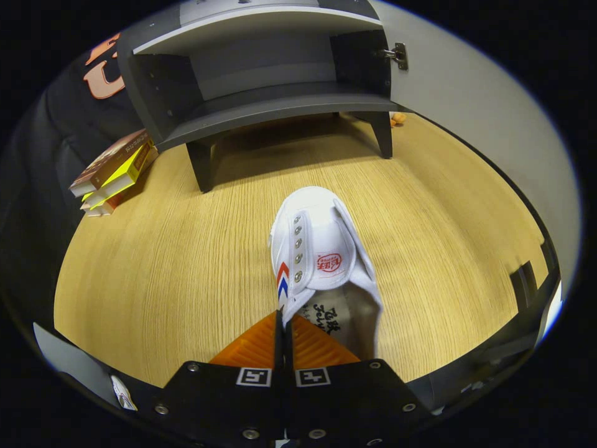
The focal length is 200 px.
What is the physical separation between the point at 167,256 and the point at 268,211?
6.65 inches

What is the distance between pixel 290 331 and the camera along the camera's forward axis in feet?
0.363

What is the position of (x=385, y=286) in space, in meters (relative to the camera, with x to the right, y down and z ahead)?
(0.094, 0.075, 0.195)

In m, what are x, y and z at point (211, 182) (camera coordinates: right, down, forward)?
(-0.153, -0.086, 0.333)

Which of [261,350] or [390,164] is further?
[390,164]

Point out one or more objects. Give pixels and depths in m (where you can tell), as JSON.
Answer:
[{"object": "wooden table", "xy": [180, 274], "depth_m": 0.230}, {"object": "grey shoe cabinet", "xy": [267, 93], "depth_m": 0.321}, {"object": "white canvas shoe", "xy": [320, 249]}]

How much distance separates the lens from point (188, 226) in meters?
0.283

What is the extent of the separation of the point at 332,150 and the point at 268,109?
17.0 cm

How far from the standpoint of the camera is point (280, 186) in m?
0.313

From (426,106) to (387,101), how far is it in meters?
0.090

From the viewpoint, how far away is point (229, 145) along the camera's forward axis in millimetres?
438

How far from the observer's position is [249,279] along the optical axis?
0.218m

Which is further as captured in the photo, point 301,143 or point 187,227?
point 301,143

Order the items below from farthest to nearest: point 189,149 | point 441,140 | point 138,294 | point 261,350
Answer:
point 441,140 > point 189,149 > point 138,294 > point 261,350

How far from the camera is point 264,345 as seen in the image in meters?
0.093

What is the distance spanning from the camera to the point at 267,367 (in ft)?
0.236

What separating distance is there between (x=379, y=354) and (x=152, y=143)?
0.761 metres

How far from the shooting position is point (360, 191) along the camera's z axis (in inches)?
11.33
